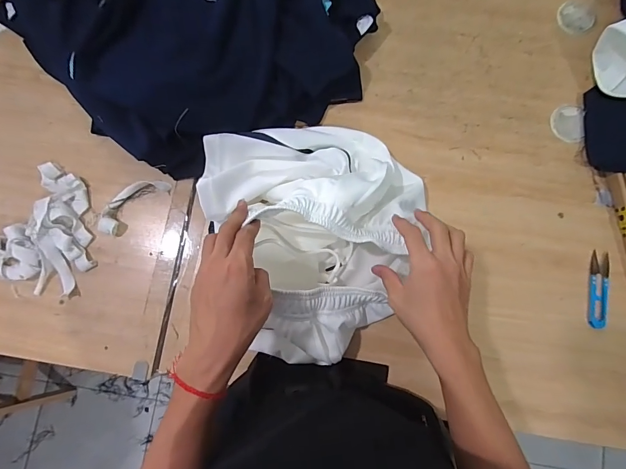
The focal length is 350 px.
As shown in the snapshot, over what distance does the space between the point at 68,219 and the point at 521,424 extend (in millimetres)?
763

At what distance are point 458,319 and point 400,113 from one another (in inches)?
14.57

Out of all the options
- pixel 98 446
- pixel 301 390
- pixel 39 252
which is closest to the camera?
pixel 301 390

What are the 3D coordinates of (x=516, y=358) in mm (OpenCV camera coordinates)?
(309, 189, 536)

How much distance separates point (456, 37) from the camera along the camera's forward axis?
62.2 centimetres

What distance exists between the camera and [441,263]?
0.40 metres

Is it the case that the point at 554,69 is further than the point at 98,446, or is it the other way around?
the point at 98,446

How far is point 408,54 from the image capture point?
618mm

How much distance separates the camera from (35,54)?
60.6cm

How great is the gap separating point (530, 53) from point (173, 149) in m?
0.63

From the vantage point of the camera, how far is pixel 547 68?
617 millimetres

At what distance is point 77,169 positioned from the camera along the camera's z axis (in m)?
0.58

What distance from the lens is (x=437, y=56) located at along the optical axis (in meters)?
0.62

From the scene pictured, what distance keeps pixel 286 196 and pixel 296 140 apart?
156 millimetres

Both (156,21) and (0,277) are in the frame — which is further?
(0,277)

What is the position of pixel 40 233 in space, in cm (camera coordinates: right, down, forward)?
(-41.1, -0.2, 53.2)

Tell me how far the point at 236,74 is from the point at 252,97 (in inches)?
1.45

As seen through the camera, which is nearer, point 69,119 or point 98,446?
point 69,119

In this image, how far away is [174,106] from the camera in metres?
0.51

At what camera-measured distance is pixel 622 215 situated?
0.56 m

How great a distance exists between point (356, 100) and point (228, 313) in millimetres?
427

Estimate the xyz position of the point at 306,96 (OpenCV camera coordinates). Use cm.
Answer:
(-1.0, -21.5, 55.2)

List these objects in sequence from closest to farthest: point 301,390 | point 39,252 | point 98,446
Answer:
point 301,390 → point 39,252 → point 98,446
